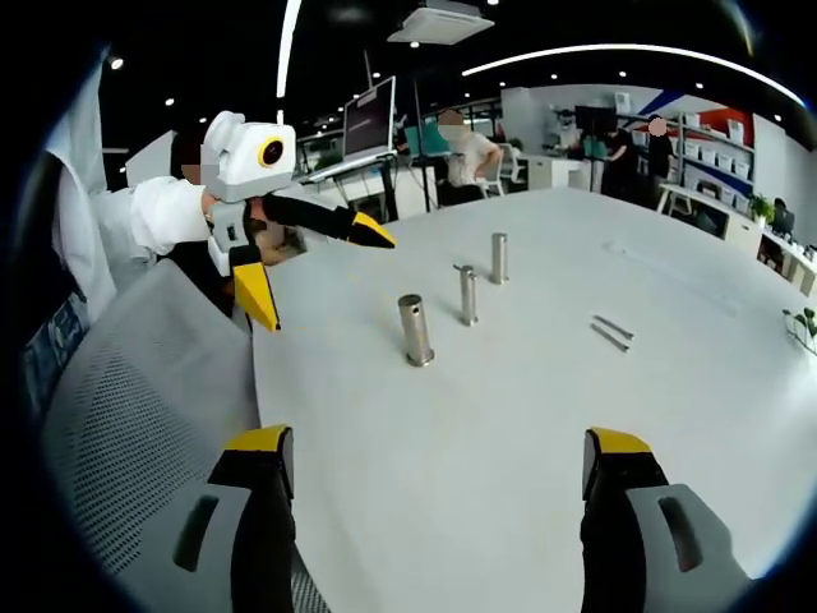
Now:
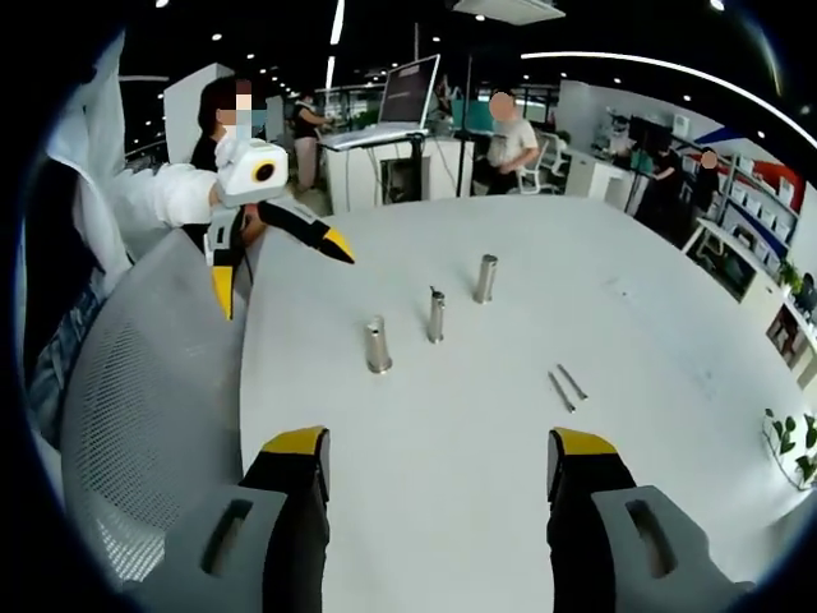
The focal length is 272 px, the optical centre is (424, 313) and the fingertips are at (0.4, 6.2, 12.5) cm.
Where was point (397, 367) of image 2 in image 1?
[439, 356]
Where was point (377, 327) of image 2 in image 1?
[416, 305]
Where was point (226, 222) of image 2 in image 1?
[235, 219]
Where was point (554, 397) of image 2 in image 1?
[603, 342]
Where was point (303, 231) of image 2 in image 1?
[325, 222]
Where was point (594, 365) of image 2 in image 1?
[627, 311]
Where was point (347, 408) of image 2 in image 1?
[398, 406]
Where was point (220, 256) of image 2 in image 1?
[238, 254]
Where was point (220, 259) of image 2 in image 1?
[239, 259]
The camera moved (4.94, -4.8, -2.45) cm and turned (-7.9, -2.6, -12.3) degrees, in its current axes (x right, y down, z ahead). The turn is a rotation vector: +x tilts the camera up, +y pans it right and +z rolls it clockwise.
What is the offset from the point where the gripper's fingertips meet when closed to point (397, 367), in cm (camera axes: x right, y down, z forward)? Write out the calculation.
Match in image 1: (439, 356)
Lens distortion: small
Corrected for the turn = (439, 356) rotated by (7.9, 2.6, 12.3) degrees = (446, 322)
Disparity in x = 446 − 397 = 49 px
Pixels from centre = 446 − 424 = 22 px
Depth = (focal length × move right − pixels from centre × move ahead) / disparity = (272 × 4.94 − 22 × (-2.45)) / 49 = (1343.68 − (-53.9)) / 49 = 1397.58 / 49 = 28.5 cm
Right of the camera = (x − centre x) × depth / focal length = (397 − 424) × 28.5 / 272 = -2.8 cm
Down from the camera = (y − centre y) × depth / focal length = (367 − 313) × 28.5 / 272 = 5.7 cm
From the fingertips = (right, down, depth) − fingertips = (-2.8, 5.7, 28.5) − (0.4, 6.2, 12.5) = (-3.2, -0.5, 16.0) cm
Between the fingers? no
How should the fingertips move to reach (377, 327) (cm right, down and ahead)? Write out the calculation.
Match in image 1: (416, 305)
Lens distortion: small
Corrected for the turn = (416, 305) rotated by (7.9, 2.6, 12.3) degrees = (434, 267)
Disparity in y = 267 − 327 = -60 px
Pixels from centre = 267 − 313 = -46 px
Depth = (focal length × move down − pixels from centre × move ahead) / disparity = (272 × (-4.8) − (-46) × (-2.45)) / (-60) = (-1305.6 − 112.7) / (-60) = -1418.3 / (-60) = 23.6 cm
Right of the camera = (x − centre x) × depth / focal length = (377 − 424) × 23.6 / 272 = -4.1 cm
Down from the camera = (y − centre y) × depth / focal length = (327 − 313) × 23.6 / 272 = 1.2 cm
From the fingertips = (right, down, depth) − fingertips = (-4.1, 1.2, 23.6) − (0.4, 6.2, 12.5) = (-4.5, -5.0, 11.1) cm
Between the fingers? no
